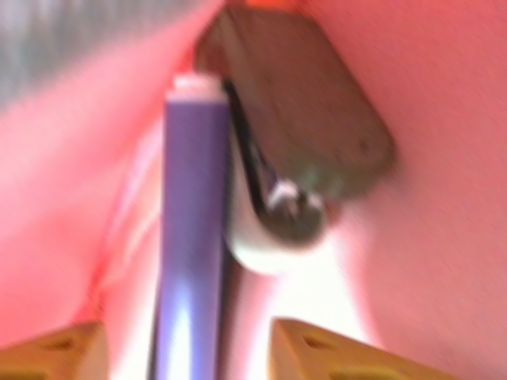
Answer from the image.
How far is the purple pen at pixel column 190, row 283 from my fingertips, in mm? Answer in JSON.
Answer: {"result_mm": 21}
